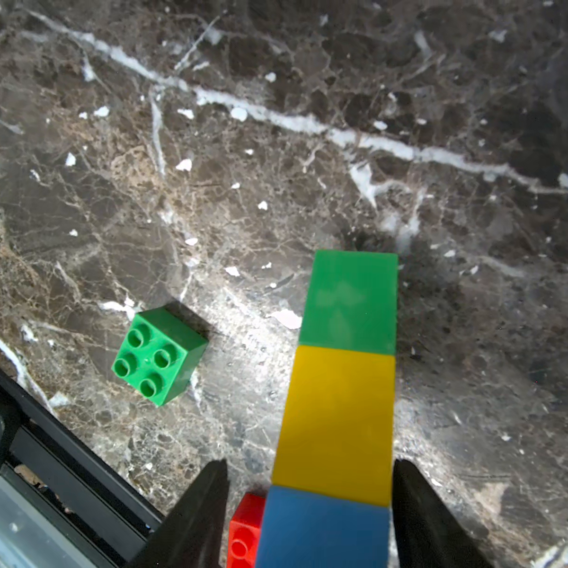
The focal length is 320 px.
### If the camera photo were rotated 180 degrees, which side of the studs-up green brick @ (161, 350) would the blue brick @ (319, 531) appear on: left or right?
Left

### To grab the blue brick @ (319, 531) from the side while staying clear of the studs-up green brick @ (161, 350), approach from its left or right side, camera's view?
Right

